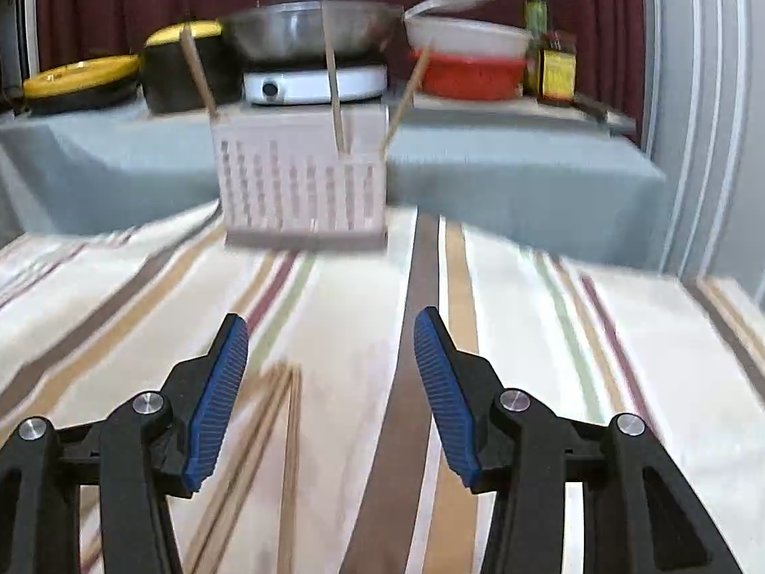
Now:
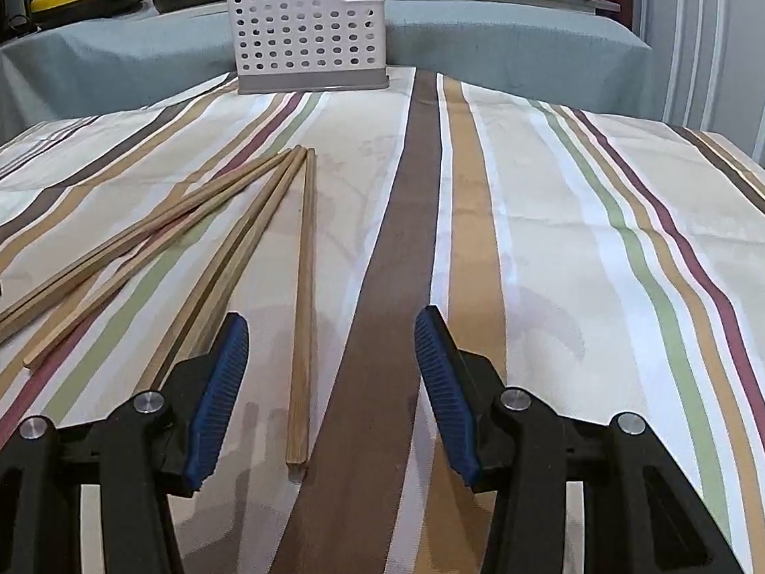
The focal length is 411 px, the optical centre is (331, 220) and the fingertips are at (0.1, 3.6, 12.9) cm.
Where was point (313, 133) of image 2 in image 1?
[302, 328]
